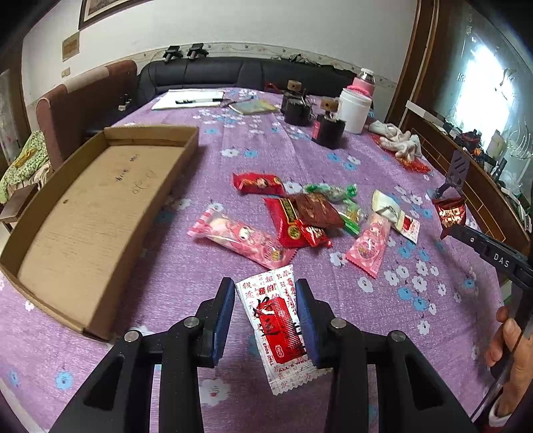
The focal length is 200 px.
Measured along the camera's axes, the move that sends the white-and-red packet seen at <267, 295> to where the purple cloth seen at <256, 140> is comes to 1.5 centimetres to the left, 19.2 centimetres up and 21.6 centimetres forward.
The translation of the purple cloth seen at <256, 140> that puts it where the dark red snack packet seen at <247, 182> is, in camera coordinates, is 0.7 centimetres to the left, 10.0 centimetres down and 9.9 centimetres back.
